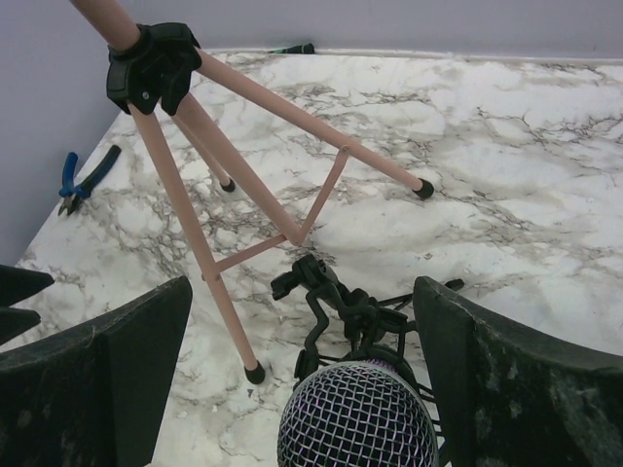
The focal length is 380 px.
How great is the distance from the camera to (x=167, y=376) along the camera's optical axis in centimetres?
12.7

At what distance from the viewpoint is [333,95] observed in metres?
0.566

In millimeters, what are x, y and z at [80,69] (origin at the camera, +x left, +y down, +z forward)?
(436, -311, 702)

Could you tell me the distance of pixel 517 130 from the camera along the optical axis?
0.443 meters

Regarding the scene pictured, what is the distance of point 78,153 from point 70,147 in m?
0.017

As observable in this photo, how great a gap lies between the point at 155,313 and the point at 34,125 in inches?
28.76

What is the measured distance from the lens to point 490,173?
0.431m

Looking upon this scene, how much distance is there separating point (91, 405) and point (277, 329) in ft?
1.181

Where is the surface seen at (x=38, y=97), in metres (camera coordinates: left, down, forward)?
(0.480, -0.241, 0.655)

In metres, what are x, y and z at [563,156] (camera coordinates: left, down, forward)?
(-0.271, -0.087, 0.411)

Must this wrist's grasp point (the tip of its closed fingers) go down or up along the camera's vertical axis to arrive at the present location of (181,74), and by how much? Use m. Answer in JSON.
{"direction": "up", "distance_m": 0.113}

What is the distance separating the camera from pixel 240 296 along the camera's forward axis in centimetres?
47.2

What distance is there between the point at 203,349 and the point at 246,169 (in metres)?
0.244

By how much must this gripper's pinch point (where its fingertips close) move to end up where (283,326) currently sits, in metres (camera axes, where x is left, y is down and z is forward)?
(0.029, 0.084, 0.287)

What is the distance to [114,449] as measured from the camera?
0.093m

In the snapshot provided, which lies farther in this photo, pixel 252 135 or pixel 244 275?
pixel 252 135

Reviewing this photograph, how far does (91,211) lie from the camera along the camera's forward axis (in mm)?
640

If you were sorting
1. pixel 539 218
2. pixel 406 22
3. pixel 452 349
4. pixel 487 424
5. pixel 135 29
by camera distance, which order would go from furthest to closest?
pixel 406 22 → pixel 539 218 → pixel 135 29 → pixel 452 349 → pixel 487 424

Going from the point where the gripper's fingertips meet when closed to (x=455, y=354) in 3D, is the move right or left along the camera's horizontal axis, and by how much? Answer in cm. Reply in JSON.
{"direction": "right", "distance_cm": 4.4}

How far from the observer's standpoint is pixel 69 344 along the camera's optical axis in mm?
84

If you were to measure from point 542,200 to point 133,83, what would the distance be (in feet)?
1.287

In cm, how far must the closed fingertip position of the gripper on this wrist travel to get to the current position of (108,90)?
17.0

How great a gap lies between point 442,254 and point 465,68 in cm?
27.0

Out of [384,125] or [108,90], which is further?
[384,125]

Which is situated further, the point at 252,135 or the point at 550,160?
the point at 252,135

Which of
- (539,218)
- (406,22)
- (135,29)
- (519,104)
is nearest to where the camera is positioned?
(135,29)

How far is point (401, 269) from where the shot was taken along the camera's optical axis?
418 millimetres
